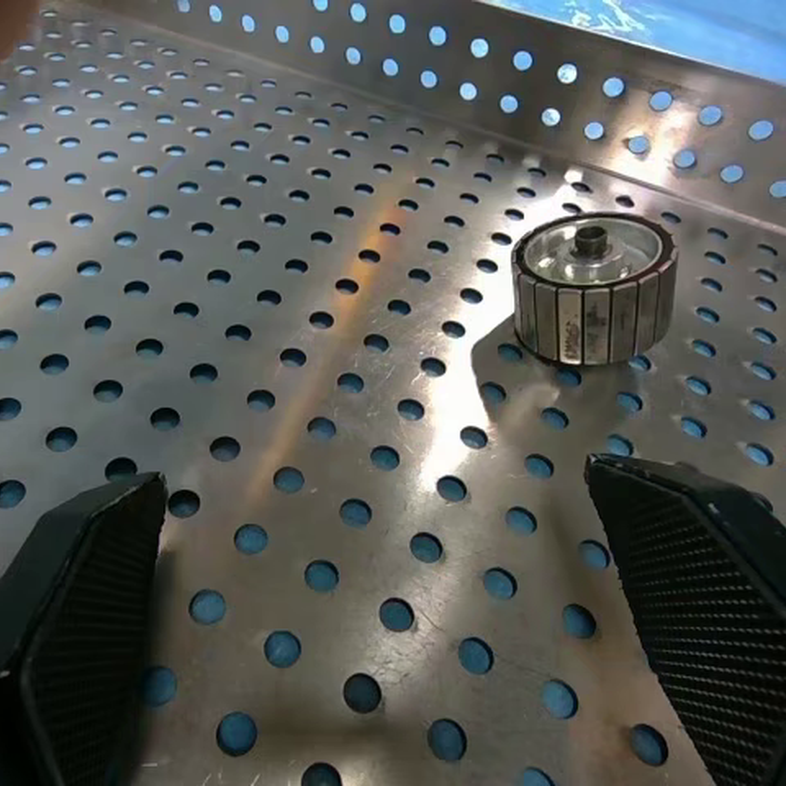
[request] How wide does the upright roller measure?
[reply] 35 millimeters
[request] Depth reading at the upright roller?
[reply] 140 millimeters
